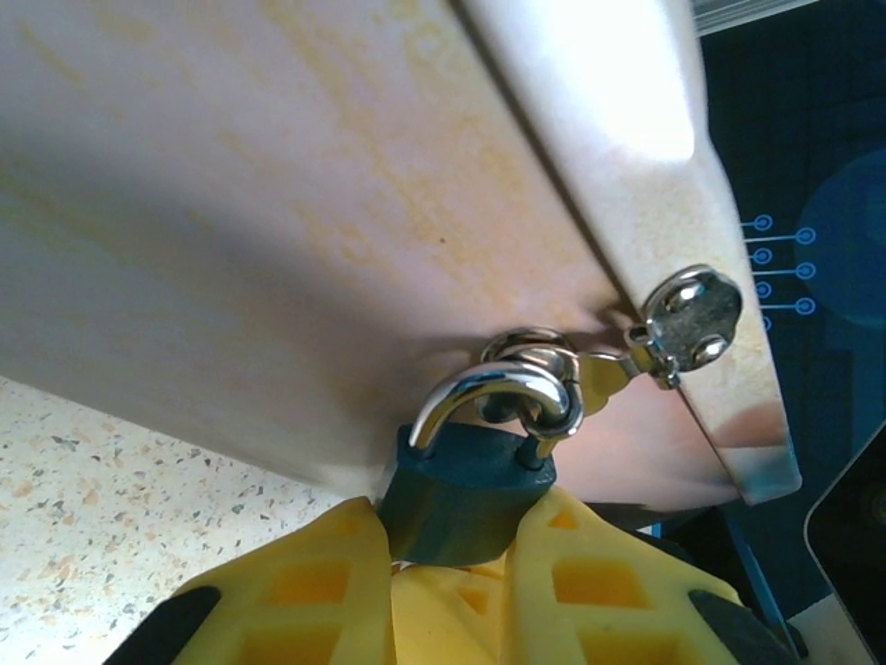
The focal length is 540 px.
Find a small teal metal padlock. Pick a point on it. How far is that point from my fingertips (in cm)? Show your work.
Where the fingertips would meet: pixel (450, 529), depth: about 9.3 cm
Small teal metal padlock: pixel (465, 481), depth: about 7.5 cm
Forward = object depth - fingertip depth = 7.5 - 9.3 = -1.8 cm
Right of the fingertips: about 0.2 cm
Down from the fingertips: about -1.3 cm
Distance = sqrt(forward^2 + right^2 + down^2) = sqrt((-1.8)^2 + 0.2^2 + (-1.3)^2) = 2.2 cm
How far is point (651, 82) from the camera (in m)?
0.041
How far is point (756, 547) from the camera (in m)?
0.560
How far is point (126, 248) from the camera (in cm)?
6.4
